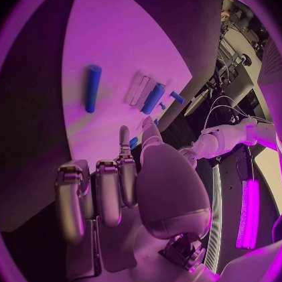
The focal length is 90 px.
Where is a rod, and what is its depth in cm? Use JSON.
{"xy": [92, 88], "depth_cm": 8.1}
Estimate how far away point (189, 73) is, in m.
0.242
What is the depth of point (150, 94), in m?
0.167
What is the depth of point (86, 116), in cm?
12.1
